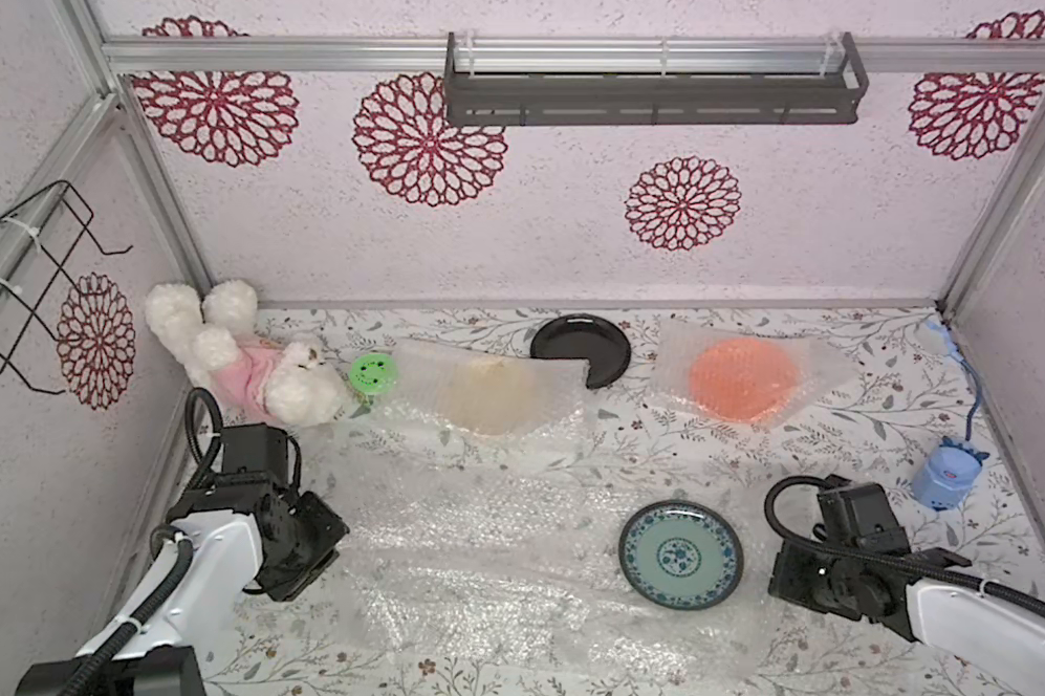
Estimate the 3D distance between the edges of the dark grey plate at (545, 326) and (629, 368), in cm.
14.1
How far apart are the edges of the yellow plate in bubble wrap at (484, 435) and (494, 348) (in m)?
0.157
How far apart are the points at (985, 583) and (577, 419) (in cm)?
52.8
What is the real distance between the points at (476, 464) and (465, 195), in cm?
38.9
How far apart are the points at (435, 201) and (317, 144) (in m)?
0.178
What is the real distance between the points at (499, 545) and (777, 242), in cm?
63.1
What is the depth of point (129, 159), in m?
1.031
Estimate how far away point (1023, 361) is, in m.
1.117
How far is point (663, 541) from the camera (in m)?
0.971
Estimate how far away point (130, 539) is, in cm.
103.2
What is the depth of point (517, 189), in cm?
111.6
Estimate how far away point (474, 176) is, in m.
1.098
